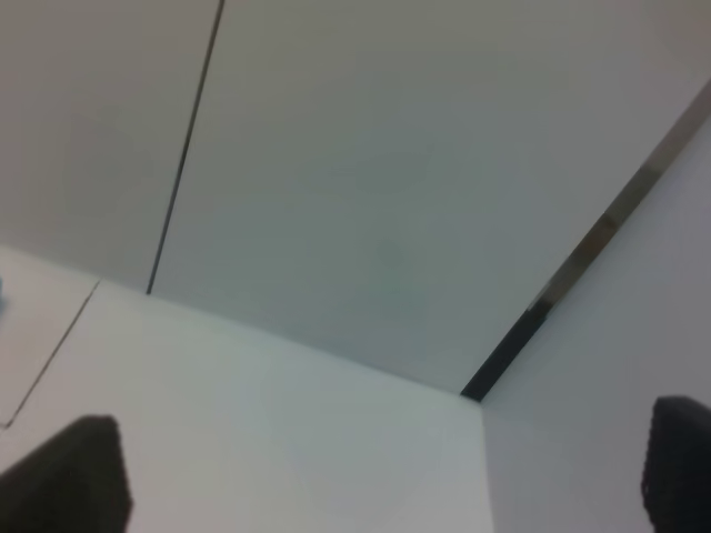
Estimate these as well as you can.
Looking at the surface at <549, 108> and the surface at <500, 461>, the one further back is the surface at <500, 461>.
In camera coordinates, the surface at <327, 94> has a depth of 59.5 cm.
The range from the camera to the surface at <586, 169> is 62.7 cm.
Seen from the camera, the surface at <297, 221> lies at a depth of 69.0 cm.
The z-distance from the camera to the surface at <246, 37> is 56.5 cm.
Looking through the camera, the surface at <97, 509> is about 10.7 cm away.
